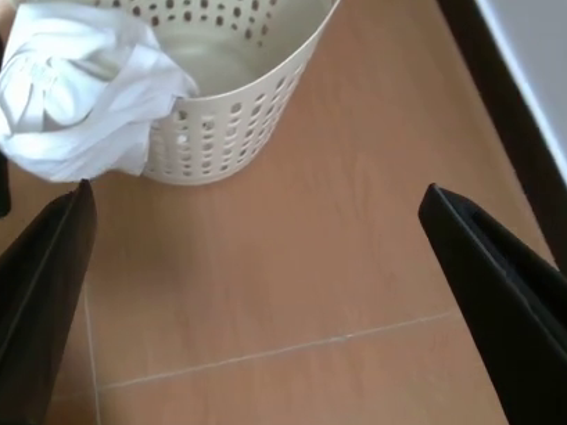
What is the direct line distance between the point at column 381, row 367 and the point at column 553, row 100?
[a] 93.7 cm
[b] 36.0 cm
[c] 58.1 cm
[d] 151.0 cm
c
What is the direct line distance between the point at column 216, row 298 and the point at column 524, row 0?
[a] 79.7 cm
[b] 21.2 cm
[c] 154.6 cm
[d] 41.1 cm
a
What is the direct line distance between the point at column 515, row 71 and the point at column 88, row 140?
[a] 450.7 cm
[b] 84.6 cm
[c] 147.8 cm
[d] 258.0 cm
b
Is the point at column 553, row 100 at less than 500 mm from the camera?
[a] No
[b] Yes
a
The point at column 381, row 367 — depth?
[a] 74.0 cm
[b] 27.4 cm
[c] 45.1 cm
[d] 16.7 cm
a
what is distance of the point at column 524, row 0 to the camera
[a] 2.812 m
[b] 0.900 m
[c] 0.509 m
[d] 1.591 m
b
